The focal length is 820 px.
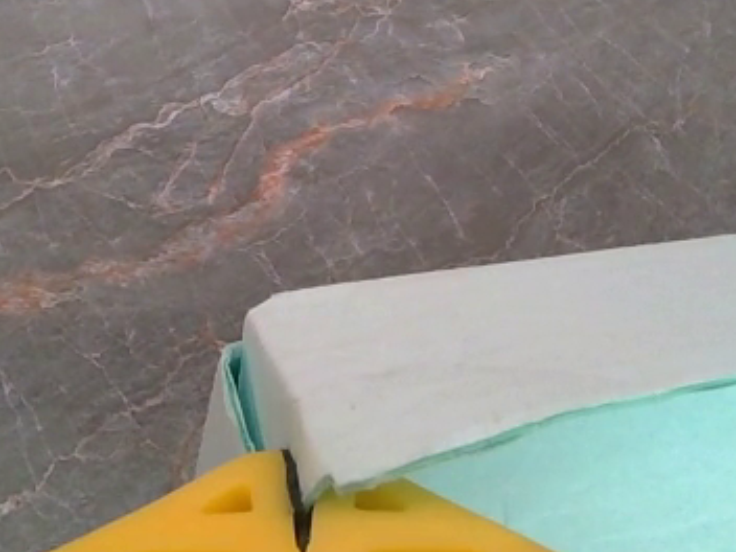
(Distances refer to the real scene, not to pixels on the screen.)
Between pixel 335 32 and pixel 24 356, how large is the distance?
5.40 inches

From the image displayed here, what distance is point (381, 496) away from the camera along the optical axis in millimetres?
84

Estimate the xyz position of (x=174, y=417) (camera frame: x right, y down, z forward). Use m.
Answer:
(-0.047, 0.034, 0.200)

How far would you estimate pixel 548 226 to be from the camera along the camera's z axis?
0.249 metres

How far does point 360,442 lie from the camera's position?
0.085 m

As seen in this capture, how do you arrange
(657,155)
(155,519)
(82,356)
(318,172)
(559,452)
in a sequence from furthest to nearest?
(657,155) → (318,172) → (82,356) → (559,452) → (155,519)

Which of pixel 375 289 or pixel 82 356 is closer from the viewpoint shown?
pixel 375 289

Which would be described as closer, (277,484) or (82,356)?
(277,484)

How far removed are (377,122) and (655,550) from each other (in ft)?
0.542

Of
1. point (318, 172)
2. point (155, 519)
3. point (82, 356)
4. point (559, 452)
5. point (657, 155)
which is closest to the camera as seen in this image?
point (155, 519)

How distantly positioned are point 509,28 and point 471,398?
21.2 cm

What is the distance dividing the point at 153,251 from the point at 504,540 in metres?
0.158

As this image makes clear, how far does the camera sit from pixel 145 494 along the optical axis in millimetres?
192

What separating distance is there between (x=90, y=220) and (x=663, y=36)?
20.8 cm

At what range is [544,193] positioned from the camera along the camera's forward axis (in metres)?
0.253

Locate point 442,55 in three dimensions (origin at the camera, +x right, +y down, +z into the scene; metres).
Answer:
(0.024, -0.072, 0.265)

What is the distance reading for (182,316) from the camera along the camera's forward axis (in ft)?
0.688

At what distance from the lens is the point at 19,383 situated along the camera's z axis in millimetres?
193

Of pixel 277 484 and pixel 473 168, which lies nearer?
pixel 277 484

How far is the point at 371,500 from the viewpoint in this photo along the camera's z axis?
0.084 m

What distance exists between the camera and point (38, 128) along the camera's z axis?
219 mm

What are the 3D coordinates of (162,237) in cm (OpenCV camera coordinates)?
(-5.5, -1.0, 21.7)

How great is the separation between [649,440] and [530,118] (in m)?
0.170
